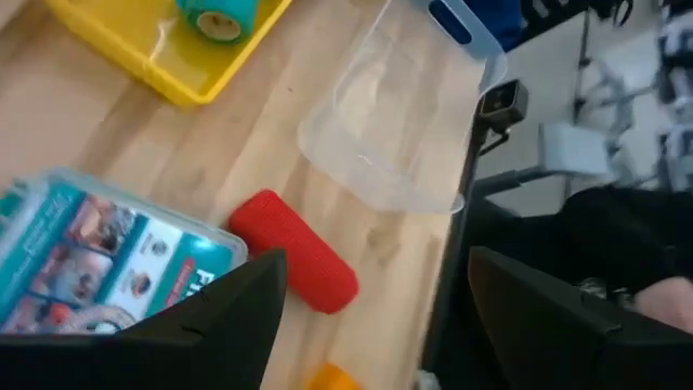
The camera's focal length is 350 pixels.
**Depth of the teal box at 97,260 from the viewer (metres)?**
0.177 m.

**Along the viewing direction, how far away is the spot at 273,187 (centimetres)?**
28.1 cm.

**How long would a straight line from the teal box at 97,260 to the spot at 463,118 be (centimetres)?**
38.5 cm.

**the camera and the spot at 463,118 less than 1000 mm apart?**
Yep.

